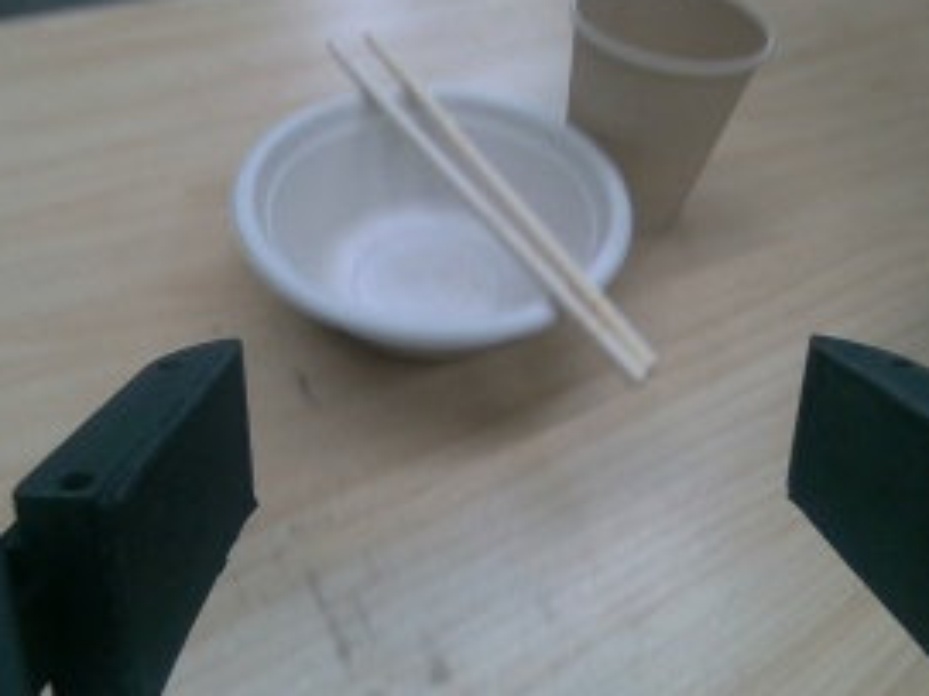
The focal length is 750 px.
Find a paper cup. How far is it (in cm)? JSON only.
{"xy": [670, 73], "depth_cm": 24.6}
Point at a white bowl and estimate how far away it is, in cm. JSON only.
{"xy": [406, 245], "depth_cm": 29.5}
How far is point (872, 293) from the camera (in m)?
0.30
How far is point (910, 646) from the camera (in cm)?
20.8
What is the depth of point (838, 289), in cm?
30.2
